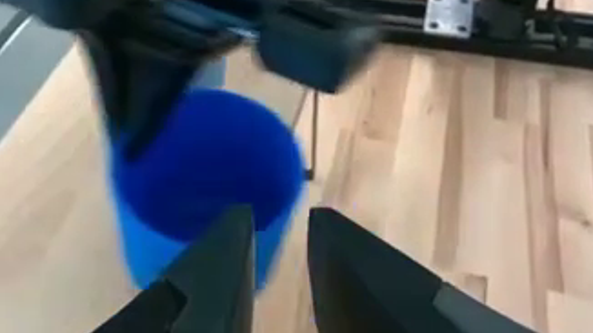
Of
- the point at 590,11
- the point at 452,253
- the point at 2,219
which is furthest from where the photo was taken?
the point at 590,11

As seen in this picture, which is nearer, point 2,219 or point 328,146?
point 2,219

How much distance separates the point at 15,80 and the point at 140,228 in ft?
5.985

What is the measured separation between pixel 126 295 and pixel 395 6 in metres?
0.514

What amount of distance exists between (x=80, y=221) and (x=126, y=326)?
321mm

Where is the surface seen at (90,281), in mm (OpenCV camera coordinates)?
(-120, 66, 334)

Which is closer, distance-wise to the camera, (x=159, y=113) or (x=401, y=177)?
(x=159, y=113)

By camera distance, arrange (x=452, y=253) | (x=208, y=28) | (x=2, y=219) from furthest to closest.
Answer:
(x=452, y=253) > (x=2, y=219) > (x=208, y=28)

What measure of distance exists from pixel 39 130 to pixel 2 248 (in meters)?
0.094

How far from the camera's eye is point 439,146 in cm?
59.4

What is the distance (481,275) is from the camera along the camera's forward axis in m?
0.505

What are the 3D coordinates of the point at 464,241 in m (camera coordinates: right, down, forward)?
(0.141, 0.062, 0.527)

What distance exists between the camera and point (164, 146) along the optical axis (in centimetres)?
28.8

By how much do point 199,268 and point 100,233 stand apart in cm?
29.9

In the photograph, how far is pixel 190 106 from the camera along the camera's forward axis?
28.0 cm

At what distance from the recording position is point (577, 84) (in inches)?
25.56

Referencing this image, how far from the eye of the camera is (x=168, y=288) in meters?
0.072

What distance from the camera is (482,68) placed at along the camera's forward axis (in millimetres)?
667

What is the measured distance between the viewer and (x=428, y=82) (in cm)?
65.2

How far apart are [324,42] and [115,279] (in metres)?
0.211

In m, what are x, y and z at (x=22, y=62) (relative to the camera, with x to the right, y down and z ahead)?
(-0.928, -0.350, 1.883)

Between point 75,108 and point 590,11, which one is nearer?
point 75,108

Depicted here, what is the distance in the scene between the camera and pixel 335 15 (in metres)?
0.200
